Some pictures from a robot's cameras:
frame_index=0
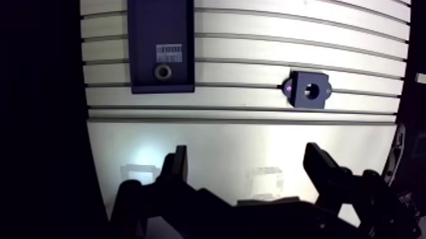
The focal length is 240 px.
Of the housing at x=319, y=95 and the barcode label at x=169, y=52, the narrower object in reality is the barcode label.
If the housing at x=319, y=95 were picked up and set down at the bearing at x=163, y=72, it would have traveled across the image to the left.
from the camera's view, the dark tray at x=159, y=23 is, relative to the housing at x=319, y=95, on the left.
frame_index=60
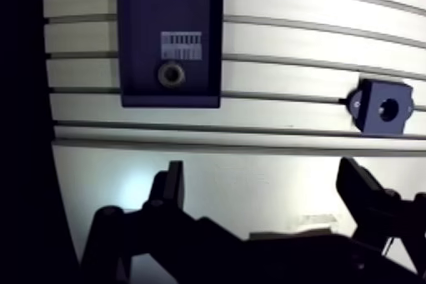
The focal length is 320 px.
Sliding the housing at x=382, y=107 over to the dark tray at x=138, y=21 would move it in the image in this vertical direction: up.
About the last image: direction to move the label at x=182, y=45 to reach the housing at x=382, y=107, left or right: right
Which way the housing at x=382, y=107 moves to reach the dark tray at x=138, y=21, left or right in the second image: left.
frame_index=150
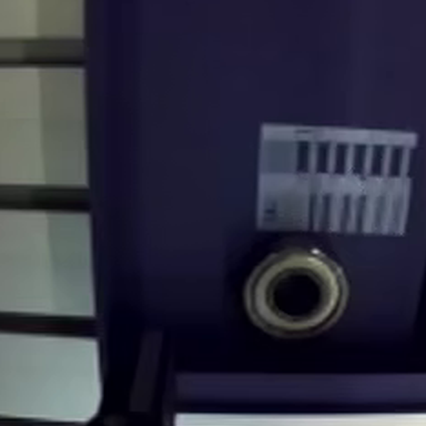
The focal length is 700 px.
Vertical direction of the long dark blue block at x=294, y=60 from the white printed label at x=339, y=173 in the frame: up
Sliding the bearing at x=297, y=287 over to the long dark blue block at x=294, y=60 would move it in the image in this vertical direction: up.
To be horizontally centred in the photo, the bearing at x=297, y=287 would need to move left.
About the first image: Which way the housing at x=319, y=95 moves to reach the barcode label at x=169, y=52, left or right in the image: left.
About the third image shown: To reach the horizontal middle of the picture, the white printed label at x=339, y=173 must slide left.
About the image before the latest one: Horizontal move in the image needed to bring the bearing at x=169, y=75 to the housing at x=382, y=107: right.
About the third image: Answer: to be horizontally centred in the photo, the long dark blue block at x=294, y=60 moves left.
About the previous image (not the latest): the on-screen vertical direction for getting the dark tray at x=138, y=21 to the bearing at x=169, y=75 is down
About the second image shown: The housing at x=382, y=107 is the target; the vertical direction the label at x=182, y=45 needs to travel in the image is down.
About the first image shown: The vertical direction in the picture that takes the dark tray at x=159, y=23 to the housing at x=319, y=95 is down.
